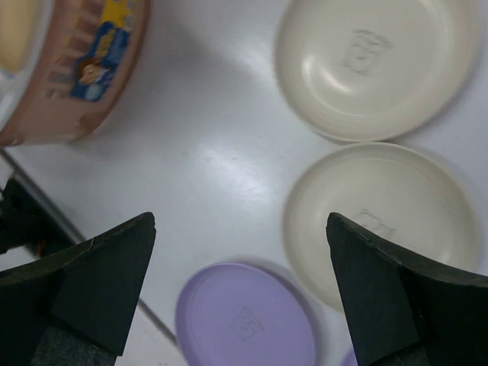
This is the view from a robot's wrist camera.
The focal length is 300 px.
- Would nudging the camera rightward bring the cream plate located at (368, 69) closer to the middle of the view?
- yes
- If the camera turned toward the cream plate located at (368, 69) and badly overshot, from which edge of the view would the cream plate located at (368, 69) leave, right or left?
- left
